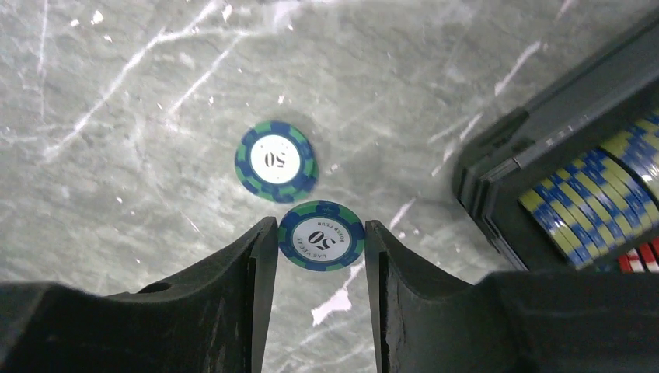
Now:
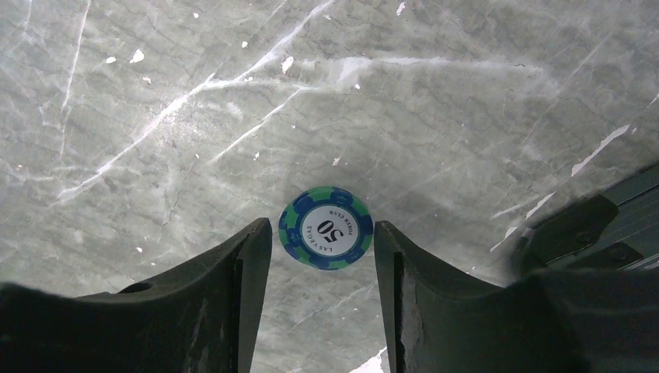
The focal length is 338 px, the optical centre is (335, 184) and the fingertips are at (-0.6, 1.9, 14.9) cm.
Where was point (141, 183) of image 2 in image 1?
[114, 136]
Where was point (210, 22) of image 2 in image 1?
out of view
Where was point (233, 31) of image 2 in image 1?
out of view
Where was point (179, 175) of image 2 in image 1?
[146, 125]
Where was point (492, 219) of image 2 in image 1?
[429, 143]
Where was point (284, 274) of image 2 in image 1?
[249, 212]
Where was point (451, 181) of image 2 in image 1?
[386, 109]
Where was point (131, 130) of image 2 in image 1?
[100, 87]
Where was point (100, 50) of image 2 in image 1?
[65, 14]
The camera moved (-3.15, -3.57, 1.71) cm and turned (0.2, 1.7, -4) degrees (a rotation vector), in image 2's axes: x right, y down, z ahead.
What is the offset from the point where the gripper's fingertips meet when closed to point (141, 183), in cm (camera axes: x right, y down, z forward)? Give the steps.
In image 1: (114, 136)
Lens distortion: small
With the camera's turn undone = (114, 136) rotated by (-0.2, -1.7, 4) degrees = (103, 120)
Shift in y = 120 - 183 = -63 px
Pixels from centre = 120 - 184 = -64 px
Depth = (focal length * move down - pixels from centre * move ahead) / shift = (338 * (-3.57) - (-64) * 1.71) / (-63) = (-1206.66 - (-109.44)) / (-63) = -1097.22 / (-63) = 17.4 cm
Right of the camera = (x - centre x) * depth / focal length = (141 - 335) * 17.4 / 338 = -10.0 cm
Down from the camera = (y - centre y) * depth / focal length = (183 - 184) * 17.4 / 338 = -0.1 cm
Offset = (right, down, depth) - fingertips = (-10.0, -0.1, 17.4) - (-0.6, 1.9, 14.9) = (-9.4, -2.0, 2.5) cm
If I closed now, would that point be between the fingertips? no
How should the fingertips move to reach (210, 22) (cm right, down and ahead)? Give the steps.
In image 1: out of view, so can't triangulate
Estimated depth: about 14.3 cm
Right of the camera = (x - centre x) * depth / focal length = (210 - 335) * 14.3 / 338 = -5.3 cm
Down from the camera = (y - centre y) * depth / focal length = (22 - 184) * 14.3 / 338 = -6.9 cm
Offset = (right, down, depth) - fingertips = (-5.3, -6.9, 14.3) - (-0.6, 1.9, 14.9) = (-4.7, -8.8, -0.6) cm
If I closed now, would that point be between the fingertips? no
